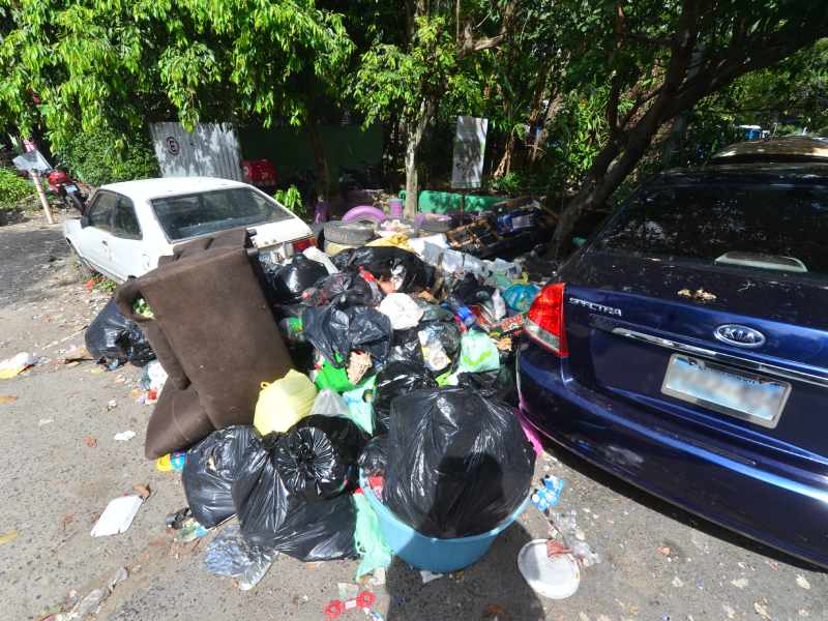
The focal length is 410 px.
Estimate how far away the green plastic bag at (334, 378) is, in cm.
292.6
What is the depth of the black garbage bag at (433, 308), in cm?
333.0
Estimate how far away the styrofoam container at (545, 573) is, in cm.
195.7
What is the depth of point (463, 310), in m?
3.555
